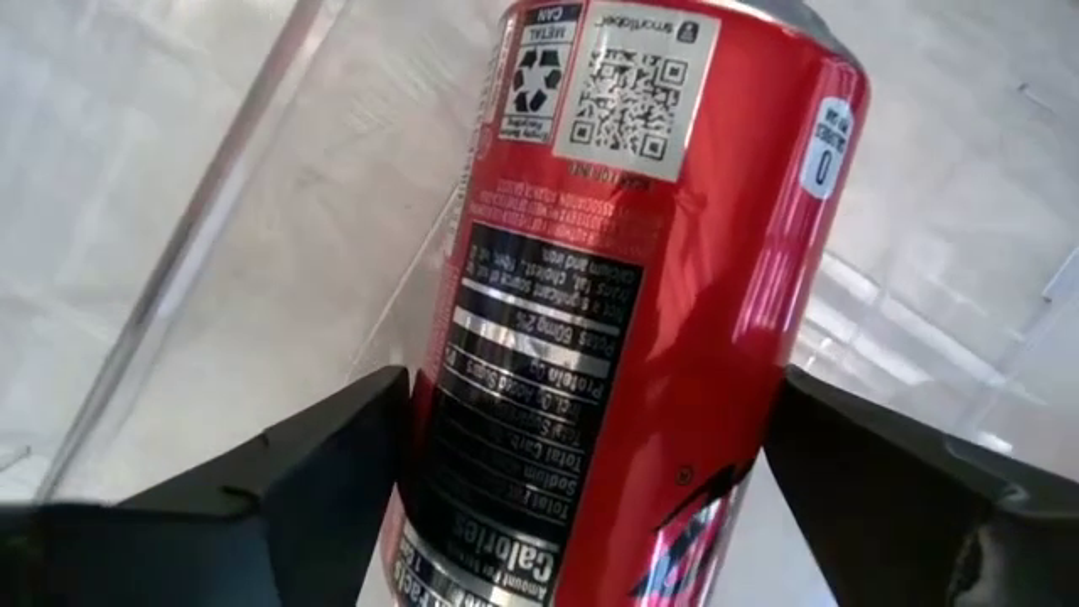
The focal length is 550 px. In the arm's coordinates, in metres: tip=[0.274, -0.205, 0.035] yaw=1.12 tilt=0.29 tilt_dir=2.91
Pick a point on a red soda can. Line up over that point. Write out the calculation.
Red soda can: pixel (624, 289)
Going straight down, the gripper lands at: (592, 395)
Gap right in the image ≈ 0.004 m
Gap up in the image ≈ 0.022 m
Image right, in the arm's axes = (cos(yaw), sin(yaw)) = (cos(1.12), sin(1.12)) = (0.436, 0.900)
Image up, in the arm's axes = (-sin(yaw), cos(yaw)) = (-0.900, 0.436)
Move = gap right · image right + gap up · image up = 0.004 · (0.436, 0.900) + 0.022 · (-0.900, 0.436) = (-0.018, 0.013) m
Goal = tip + move = (0.274, -0.205) + (-0.018, 0.013) = (0.256, -0.192) m
Length of the move = √((-0.018)² + 0.013²) = 0.022 m
Lined up to begin with (within 0.02 m)? 0.022 ≥ 0.02, so no
